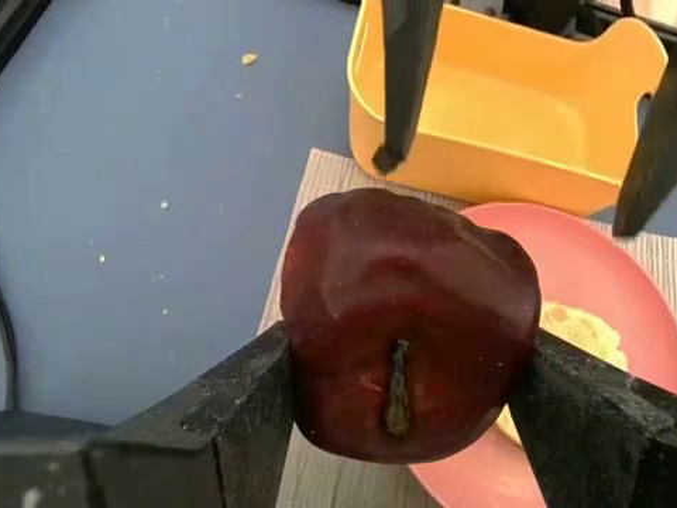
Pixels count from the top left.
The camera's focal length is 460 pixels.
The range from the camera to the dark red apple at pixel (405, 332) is 8.6 centimetres.
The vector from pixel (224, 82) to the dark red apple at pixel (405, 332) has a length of 29.8 centimetres.
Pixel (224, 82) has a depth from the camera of 33.3 centimetres.
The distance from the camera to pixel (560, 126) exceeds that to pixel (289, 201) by 4.8 centimetres.
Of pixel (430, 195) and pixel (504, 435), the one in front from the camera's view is pixel (504, 435).
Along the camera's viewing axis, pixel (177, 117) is 31.9 centimetres out.
